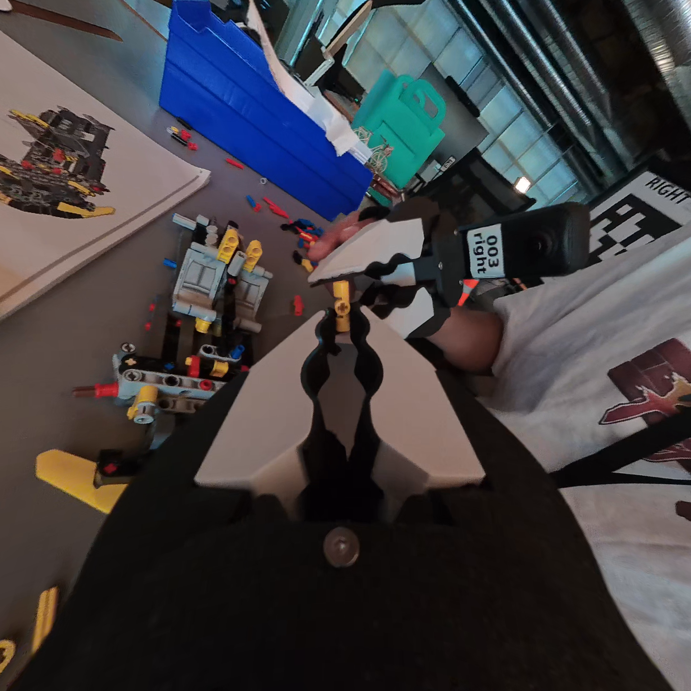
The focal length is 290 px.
Of the two, the open instruction booklet at (74, 179) and the yellow panel at (71, 474), which is closest to the camera?
Answer: The yellow panel
Work out how far the blue bin at (242, 104) is from the camera's viewpoint.
Answer: 360 mm
Need the farther of pixel (406, 141) and pixel (192, 190) from the camera.
Answer: Pixel (406, 141)
need distance pixel (423, 127) to the open instruction booklet at (74, 179)
Answer: 1281 mm
How far from the camera would you say pixel (444, 140) is?
Answer: 4830 mm
Is pixel (550, 321) at a shallower depth than pixel (423, 127)?
Answer: Yes
